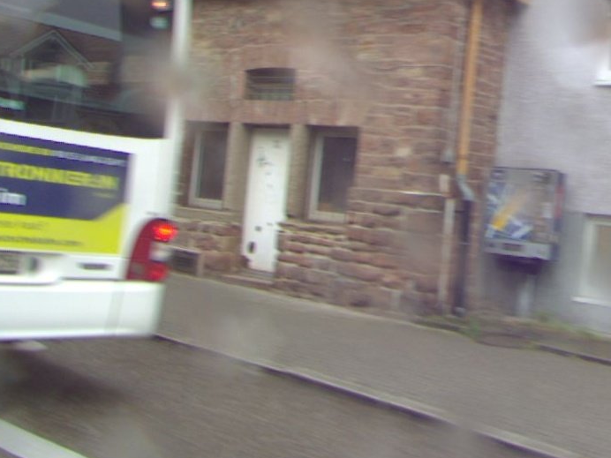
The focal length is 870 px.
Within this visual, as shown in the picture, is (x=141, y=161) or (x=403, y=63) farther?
(x=403, y=63)

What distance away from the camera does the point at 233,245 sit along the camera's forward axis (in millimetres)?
12412

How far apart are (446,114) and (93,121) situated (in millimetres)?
5179

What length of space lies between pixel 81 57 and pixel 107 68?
226mm

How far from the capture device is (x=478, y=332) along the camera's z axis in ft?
31.0

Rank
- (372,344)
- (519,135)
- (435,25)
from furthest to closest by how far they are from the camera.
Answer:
(519,135), (435,25), (372,344)

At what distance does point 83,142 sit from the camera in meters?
5.80

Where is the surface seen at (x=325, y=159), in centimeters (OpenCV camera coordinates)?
(27, -86, 1150)

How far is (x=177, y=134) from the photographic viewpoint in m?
6.19

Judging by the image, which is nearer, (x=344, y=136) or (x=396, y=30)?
(x=396, y=30)

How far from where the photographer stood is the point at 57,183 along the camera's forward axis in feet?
18.7

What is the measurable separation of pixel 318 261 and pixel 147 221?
5133 millimetres

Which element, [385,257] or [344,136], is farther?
[344,136]

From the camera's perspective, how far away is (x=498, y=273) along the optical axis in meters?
10.7

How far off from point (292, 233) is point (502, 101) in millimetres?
3117

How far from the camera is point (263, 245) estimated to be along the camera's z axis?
39.9 ft

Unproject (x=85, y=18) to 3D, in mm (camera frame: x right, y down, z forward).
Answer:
(-1283, -1234, 5732)

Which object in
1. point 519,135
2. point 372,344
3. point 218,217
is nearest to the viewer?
point 372,344

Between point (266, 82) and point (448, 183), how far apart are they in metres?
3.27

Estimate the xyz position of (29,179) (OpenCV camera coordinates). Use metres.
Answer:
(-1.55, -0.28, 5.60)

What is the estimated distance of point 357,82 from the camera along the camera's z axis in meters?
10.8

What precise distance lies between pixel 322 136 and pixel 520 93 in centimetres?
261

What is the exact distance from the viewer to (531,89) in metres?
10.6
